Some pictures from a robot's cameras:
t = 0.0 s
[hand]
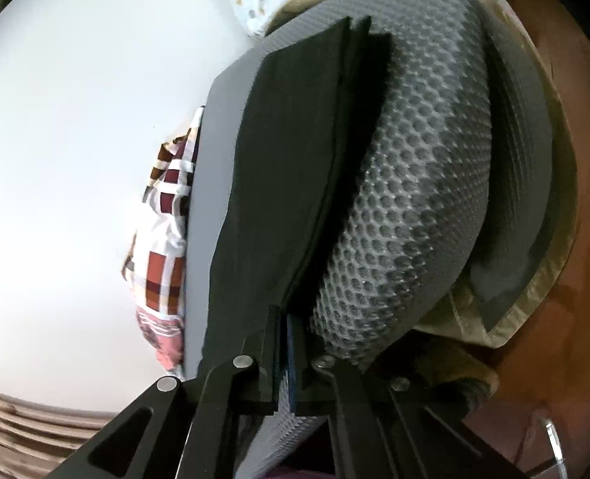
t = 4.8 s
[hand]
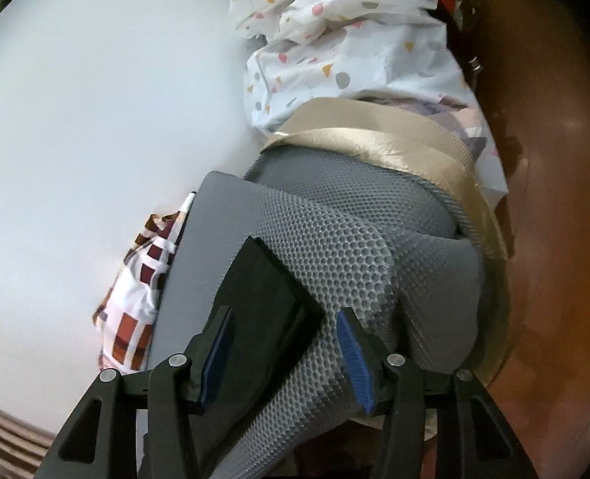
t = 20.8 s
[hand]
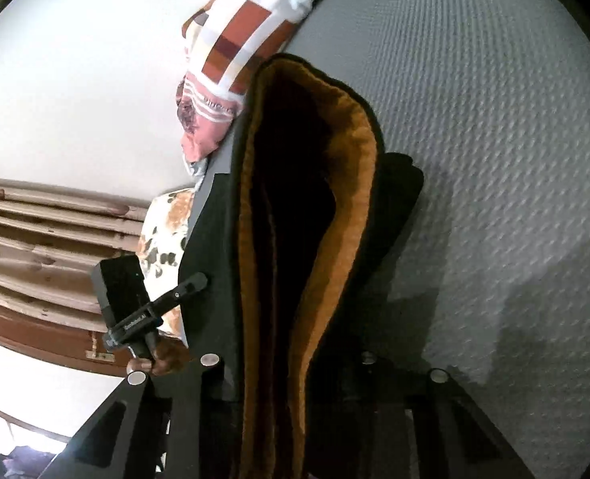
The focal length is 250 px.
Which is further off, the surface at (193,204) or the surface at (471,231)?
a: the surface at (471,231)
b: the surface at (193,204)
b
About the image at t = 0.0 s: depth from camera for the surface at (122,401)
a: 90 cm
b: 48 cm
a
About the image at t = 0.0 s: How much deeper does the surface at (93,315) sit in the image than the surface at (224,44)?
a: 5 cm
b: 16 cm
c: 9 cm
b
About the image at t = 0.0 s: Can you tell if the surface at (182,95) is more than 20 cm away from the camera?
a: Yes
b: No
a
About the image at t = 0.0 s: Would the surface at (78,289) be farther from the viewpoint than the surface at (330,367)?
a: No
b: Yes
b
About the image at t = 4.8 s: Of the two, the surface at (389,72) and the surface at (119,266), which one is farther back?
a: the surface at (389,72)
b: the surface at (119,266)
b
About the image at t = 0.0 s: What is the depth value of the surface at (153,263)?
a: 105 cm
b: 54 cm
b
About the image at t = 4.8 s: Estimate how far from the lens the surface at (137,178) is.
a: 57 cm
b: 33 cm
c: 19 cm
a
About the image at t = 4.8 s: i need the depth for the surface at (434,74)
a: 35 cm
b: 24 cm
b
